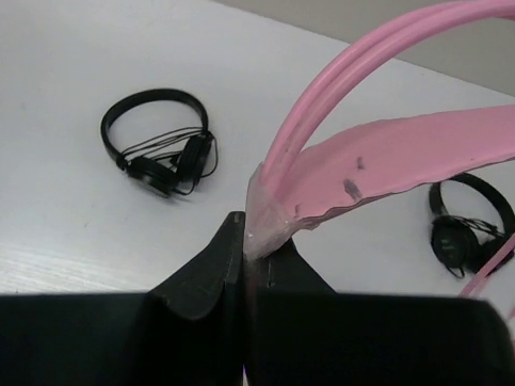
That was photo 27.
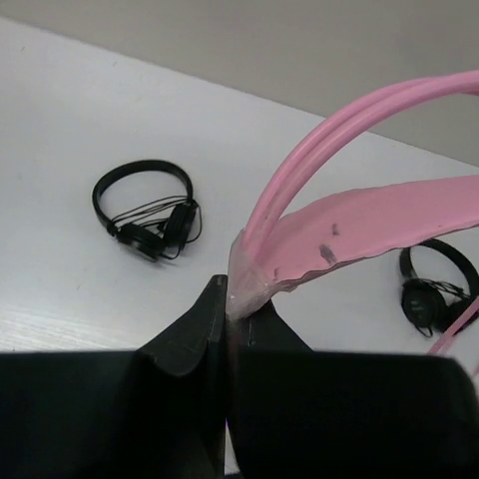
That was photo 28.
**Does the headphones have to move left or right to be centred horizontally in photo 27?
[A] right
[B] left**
[A] right

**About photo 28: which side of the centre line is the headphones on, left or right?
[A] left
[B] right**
[A] left

